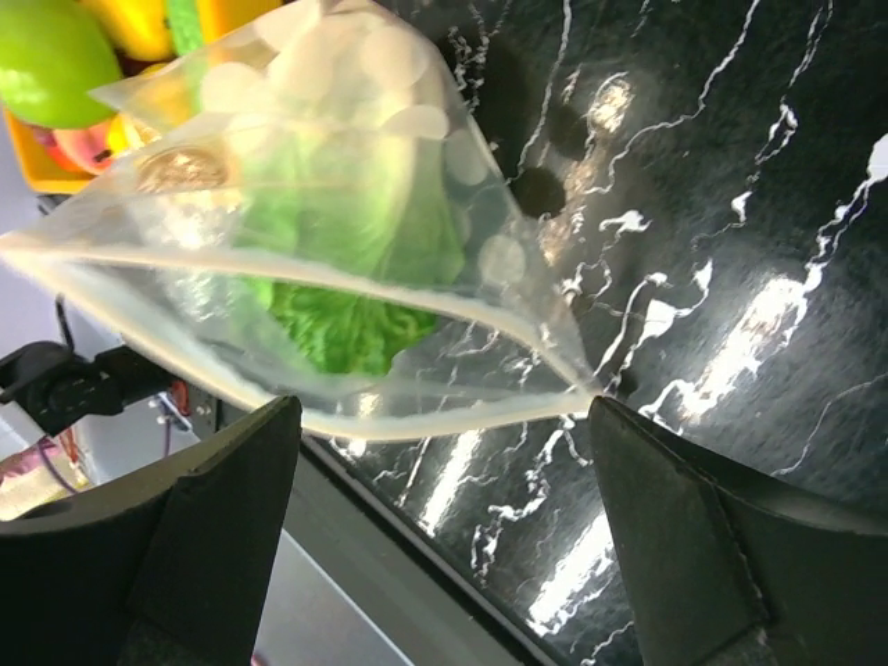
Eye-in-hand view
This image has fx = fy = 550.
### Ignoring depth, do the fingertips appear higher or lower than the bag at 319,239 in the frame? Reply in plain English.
In the frame, the fingertips appear lower than the bag at 319,239.

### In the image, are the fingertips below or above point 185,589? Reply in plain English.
In the image, the fingertips are above point 185,589.

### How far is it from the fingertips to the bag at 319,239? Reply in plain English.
Looks like 5.3 in.

